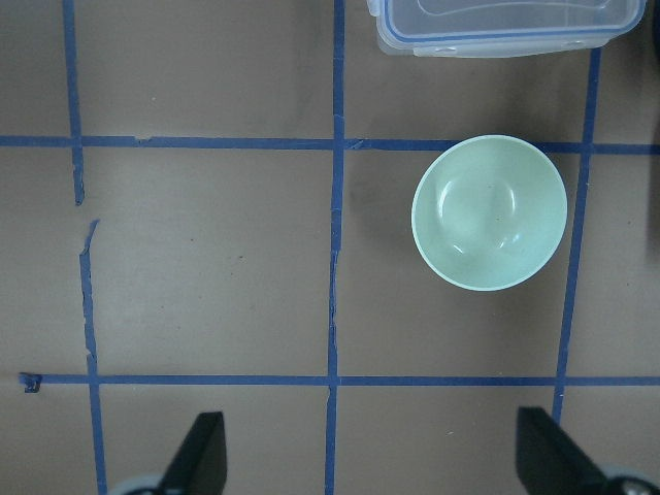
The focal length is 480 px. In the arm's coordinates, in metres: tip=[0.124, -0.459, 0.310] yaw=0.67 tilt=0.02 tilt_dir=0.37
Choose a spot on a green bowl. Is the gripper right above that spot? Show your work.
Green bowl: at (489, 203)
Where the gripper would land: (338, 268)
Offset right in the image: about 0.146 m
Offset up in the image: about 0.062 m
Image right, in the arm's axes = (cos(yaw), sin(yaw)) = (cos(0.67), sin(0.67)) = (0.784, 0.621)
Image up, in the arm's axes = (-sin(yaw), cos(yaw)) = (-0.621, 0.784)
Move = offset right * image right + offset up * image up = 0.146 * (0.784, 0.621) + 0.062 * (-0.621, 0.784) = (0.076, 0.139) m
Goal = tip + move = (0.124, -0.459) + (0.076, 0.139) = (0.200, -0.320) m
Length of the move = sqrt(0.076^2 + 0.139^2) = 0.158 m
Lined up (within 0.02 m)? 0.158 >= 0.02, so no
